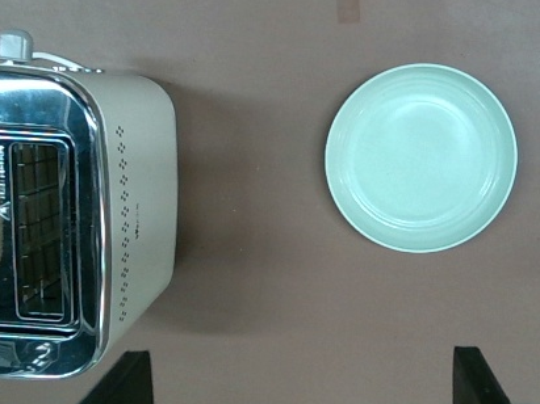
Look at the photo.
Which way should the toaster be pushed to move it toward the nearest side edge of the photo, right or left?
(A) right (B) left
(B)
To hide the toaster, which half of the photo should you cover, the left or right?
(A) left (B) right
(A)
